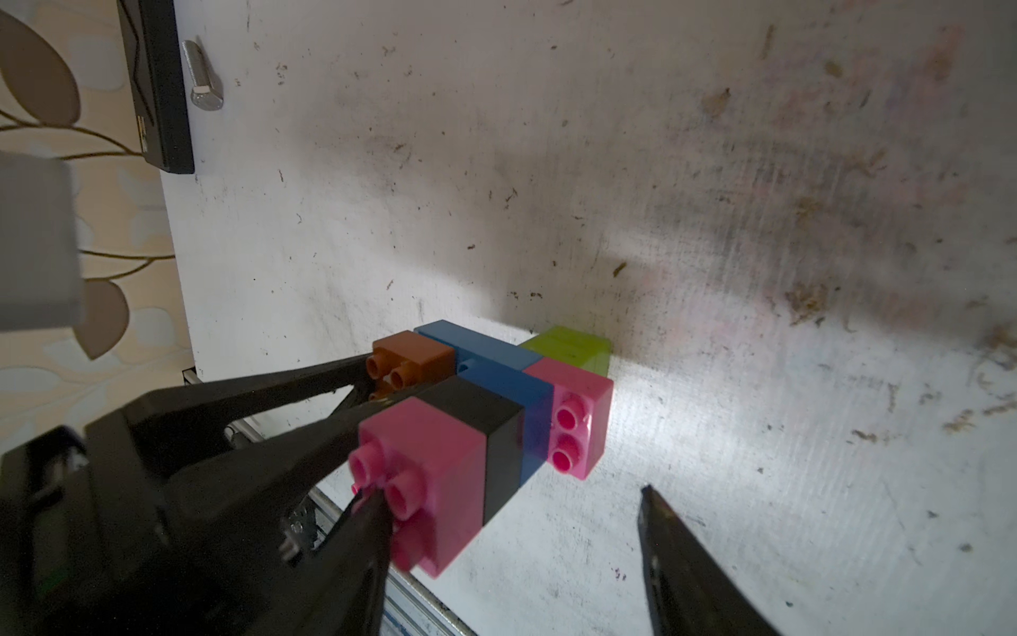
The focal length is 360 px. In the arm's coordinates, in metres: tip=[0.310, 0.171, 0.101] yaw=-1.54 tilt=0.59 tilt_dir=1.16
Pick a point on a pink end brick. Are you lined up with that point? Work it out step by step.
Pink end brick: at (434, 485)
Spot straight below the gripper: (580, 433)
Error right in the image ≈ -0.017 m
Error up in the image ≈ 0.010 m (measured parallel to the ground, though from here the point appears below the landing spot)
Image right, in the arm's axes = (cos(yaw), sin(yaw)) = (cos(-1.54), sin(-1.54)) = (0.031, -1.000)
Image up, in the arm's axes = (-sin(yaw), cos(yaw)) = (1.000, 0.031)
Move = error right × image right + error up × image up = -0.017 × (0.031, -1.000) + 0.010 × (1.000, 0.031) = (0.009, 0.017) m
New position = tip + move = (0.310, 0.171) + (0.009, 0.017) = (0.319, 0.188) m
Distance to move = √(0.009² + 0.017²) = 0.019 m
Lined up (within 0.02 m)? 0.019 < 0.02, so yes
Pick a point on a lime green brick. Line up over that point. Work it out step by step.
Lime green brick: at (572, 347)
Spot straight below the gripper: (580, 433)
Error right in the image ≈ -0.020 m
Error up in the image ≈ 0.017 m
Image right, in the arm's axes = (cos(yaw), sin(yaw)) = (cos(-1.54), sin(-1.54)) = (0.031, -1.000)
Image up, in the arm's axes = (-sin(yaw), cos(yaw)) = (1.000, 0.031)
Move = error right × image right + error up × image up = -0.020 × (0.031, -1.000) + 0.017 × (1.000, 0.031) = (0.016, 0.021) m
New position = tip + move = (0.310, 0.171) + (0.016, 0.021) = (0.326, 0.192) m
Distance to move = √(0.016² + 0.021²) = 0.026 m
Lined up before moving (within 0.02 m)? 0.026 ≥ 0.02, so no
